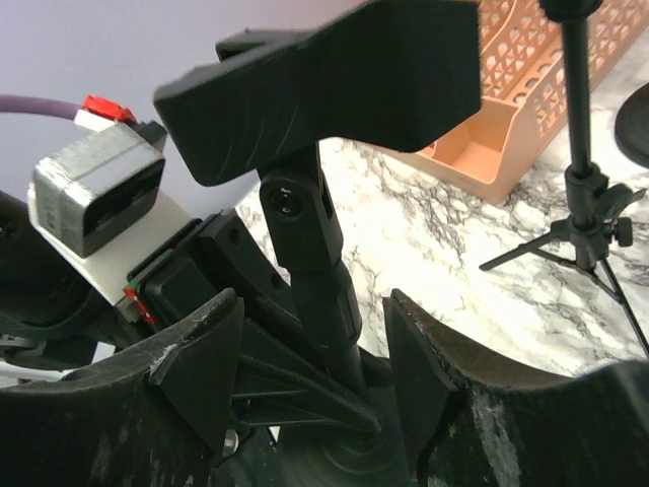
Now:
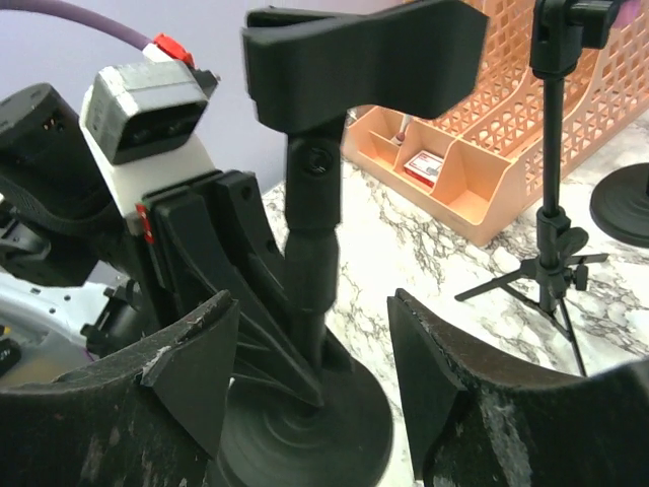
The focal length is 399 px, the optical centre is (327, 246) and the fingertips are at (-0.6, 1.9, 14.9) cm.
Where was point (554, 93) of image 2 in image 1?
[576, 36]
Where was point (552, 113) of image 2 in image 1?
[577, 59]
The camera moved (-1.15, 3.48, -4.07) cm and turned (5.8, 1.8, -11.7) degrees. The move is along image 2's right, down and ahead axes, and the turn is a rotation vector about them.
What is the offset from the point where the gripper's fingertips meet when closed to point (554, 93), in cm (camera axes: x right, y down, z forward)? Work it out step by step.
Match in image 1: (576, 36)
Lens distortion: small
Corrected for the turn = (576, 36) rotated by (-5.8, -1.8, 11.7) degrees = (581, 138)
Disparity in y = 138 - 93 = 45 px
Pixels from centre = 138 - 246 = -108 px
Depth = (focal length * move down - pixels from centre * move ahead) / disparity = (399 * 3.48 - (-108) * (-4.07)) / 45 = (1388.52 - 439.56) / 45 = 948.96 / 45 = 21.1 cm
Right of the camera ~ 12.2 cm
Down from the camera ~ -8.2 cm
From the fingertips = (right, down, depth) - fingertips = (12.2, -8.2, 21.1) - (-0.6, 1.9, 14.9) = (12.8, -10.1, 6.2) cm
Would closing now pinch that exact spot? no
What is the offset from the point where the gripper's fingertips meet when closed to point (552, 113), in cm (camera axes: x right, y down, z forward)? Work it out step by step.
Match in image 1: (577, 59)
Lens distortion: small
Corrected for the turn = (577, 59) rotated by (-5.8, -1.8, 11.7) degrees = (579, 158)
Disparity in y = 158 - 113 = 45 px
Pixels from centre = 158 - 246 = -88 px
Depth = (focal length * move down - pixels from centre * move ahead) / disparity = (399 * 3.48 - (-88) * (-4.07)) / 45 = (1388.52 - 358.16) / 45 = 1030.36 / 45 = 22.9 cm
Right of the camera ~ 13.1 cm
Down from the camera ~ -7.8 cm
From the fingertips = (right, down, depth) - fingertips = (13.1, -7.8, 22.9) - (-0.6, 1.9, 14.9) = (13.7, -9.7, 8.0) cm
Would closing now pinch that exact spot? no
